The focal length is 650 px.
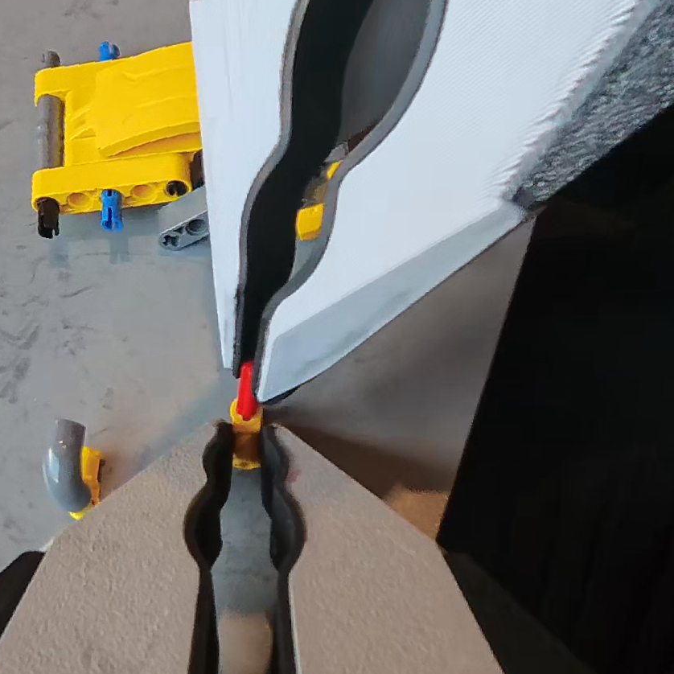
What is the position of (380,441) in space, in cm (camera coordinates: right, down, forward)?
(1.0, 2.7, 15.5)

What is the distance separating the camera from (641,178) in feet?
2.490

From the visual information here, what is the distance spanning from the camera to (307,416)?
0.156 metres

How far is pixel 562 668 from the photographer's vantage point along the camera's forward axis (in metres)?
0.074

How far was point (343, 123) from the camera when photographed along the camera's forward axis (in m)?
0.136

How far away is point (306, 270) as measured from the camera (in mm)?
114

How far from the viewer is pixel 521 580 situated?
239 millimetres

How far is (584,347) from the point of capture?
10.55 inches

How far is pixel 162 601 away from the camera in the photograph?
0.078 metres

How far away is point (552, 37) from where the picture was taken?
0.089m
